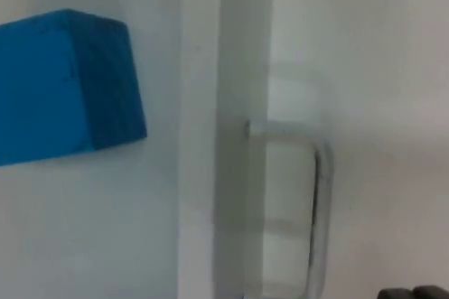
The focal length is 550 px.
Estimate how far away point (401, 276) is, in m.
0.209
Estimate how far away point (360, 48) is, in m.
0.205
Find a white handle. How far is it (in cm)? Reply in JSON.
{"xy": [274, 132], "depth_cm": 22.4}
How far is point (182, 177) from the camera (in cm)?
17.6
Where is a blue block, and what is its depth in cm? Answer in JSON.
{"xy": [49, 84], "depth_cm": 20.2}
